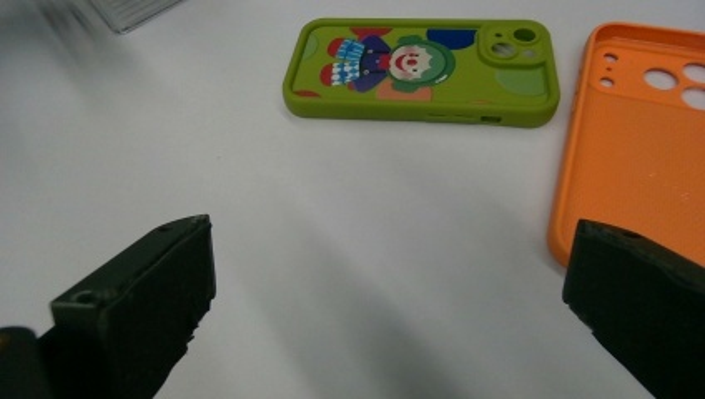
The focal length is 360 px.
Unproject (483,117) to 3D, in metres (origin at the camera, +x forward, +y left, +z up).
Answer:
(0.193, -0.070, 0.044)

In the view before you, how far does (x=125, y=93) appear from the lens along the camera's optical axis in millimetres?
245

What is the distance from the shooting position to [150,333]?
0.064 metres

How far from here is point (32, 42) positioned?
288mm

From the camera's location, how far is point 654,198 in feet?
0.534

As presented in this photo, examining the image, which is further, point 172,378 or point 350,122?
point 350,122

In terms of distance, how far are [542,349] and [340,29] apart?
208 millimetres

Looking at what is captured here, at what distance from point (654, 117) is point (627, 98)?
1.6 centimetres

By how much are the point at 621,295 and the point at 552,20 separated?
8.60 inches

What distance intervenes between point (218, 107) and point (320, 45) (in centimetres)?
7.5

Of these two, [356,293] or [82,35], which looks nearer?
[356,293]

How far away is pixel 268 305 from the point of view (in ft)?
0.530

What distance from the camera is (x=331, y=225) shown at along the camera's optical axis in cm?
17.7

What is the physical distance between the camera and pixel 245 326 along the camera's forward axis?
158mm

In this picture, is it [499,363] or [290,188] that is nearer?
[499,363]

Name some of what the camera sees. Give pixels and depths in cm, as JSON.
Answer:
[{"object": "green case", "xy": [421, 70], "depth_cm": 20.6}, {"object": "orange case", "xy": [632, 142], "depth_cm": 17.8}]

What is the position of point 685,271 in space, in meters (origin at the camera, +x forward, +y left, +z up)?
(0.064, -0.060, -0.013)

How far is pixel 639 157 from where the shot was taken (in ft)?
0.570
